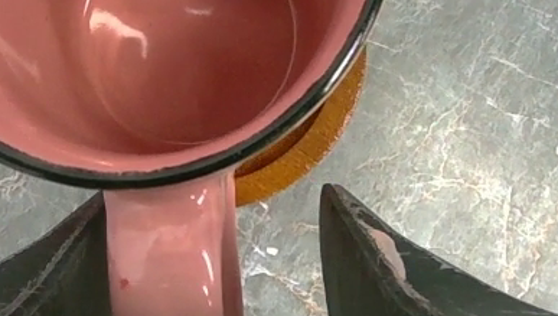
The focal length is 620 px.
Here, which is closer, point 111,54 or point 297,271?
point 111,54

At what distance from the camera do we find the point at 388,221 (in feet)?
0.725

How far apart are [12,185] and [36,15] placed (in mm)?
100

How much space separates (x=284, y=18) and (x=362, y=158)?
0.076 meters

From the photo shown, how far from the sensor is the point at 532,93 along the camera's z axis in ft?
0.733

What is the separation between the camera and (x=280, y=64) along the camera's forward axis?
160 millimetres

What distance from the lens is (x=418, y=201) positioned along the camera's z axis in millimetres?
221

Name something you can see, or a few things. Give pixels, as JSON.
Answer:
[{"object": "brown coaster", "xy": [315, 134]}]

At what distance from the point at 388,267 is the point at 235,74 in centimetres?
7.9

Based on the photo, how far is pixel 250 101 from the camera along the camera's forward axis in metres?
0.161

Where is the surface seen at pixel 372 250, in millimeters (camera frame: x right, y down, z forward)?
(15, 15, 104)

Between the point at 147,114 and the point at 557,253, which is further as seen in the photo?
the point at 557,253

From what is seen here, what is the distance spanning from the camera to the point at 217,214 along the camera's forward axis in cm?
11.2

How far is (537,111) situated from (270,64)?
11.2 centimetres

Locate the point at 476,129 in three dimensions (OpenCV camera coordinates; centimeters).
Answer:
(6.8, -1.0, 22.3)

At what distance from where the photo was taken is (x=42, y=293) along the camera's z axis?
0.084 metres

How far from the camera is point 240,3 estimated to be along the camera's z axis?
159 millimetres

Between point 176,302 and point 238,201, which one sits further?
point 238,201
